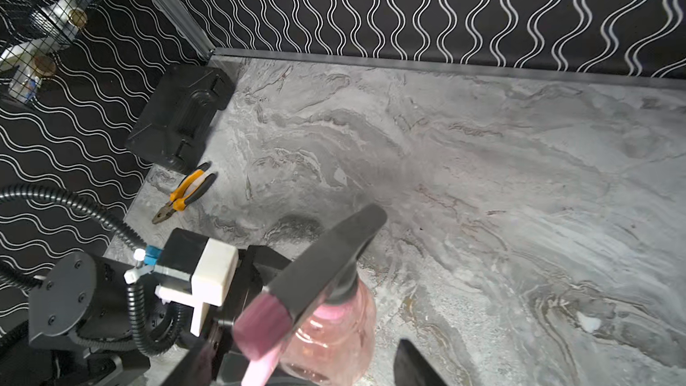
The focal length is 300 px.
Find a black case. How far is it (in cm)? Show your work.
Location: (193, 93)
Edges: (157, 163), (203, 66)
Apparent span = √((203 − 157)² + (163 − 66)²) = 107 px
Actual span ≈ 23.1 cm
Depth = focal length × actual span / apparent span = 300 × 23.1 / 107 = 64.8 cm
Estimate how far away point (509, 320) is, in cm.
37.1
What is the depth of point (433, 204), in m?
0.46
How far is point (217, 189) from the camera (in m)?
0.63
